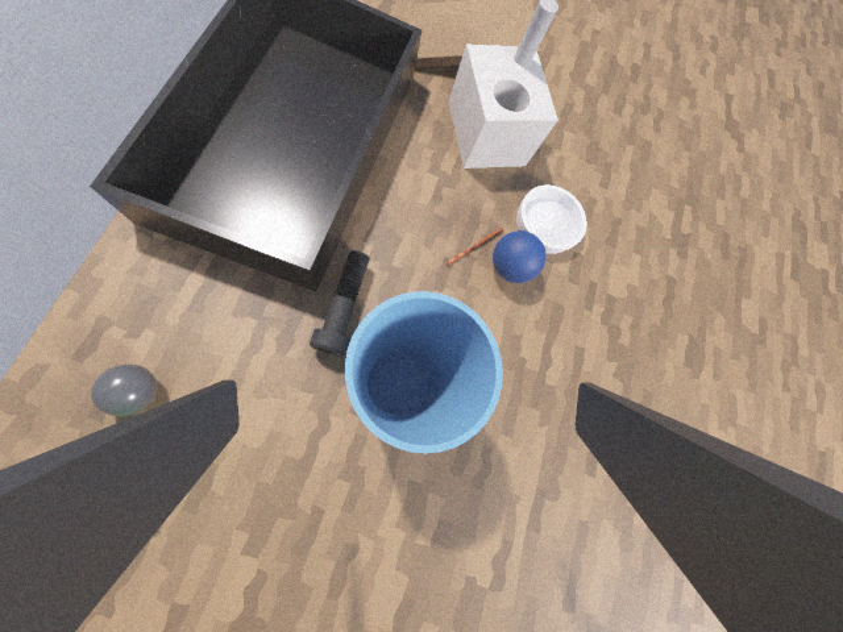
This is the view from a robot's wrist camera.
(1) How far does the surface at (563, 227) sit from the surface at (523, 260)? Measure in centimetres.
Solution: 8
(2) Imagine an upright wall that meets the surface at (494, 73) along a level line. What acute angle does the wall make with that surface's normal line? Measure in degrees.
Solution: 0
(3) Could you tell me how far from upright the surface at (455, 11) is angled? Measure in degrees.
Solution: 78
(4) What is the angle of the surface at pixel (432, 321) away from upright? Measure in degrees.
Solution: 6
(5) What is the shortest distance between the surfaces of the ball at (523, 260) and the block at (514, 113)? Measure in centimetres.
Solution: 7
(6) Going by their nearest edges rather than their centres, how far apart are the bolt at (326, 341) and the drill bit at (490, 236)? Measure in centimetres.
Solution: 6
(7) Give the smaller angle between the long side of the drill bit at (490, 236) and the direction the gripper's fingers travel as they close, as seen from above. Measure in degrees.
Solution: 37
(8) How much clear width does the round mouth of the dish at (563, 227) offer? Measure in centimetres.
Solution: 5
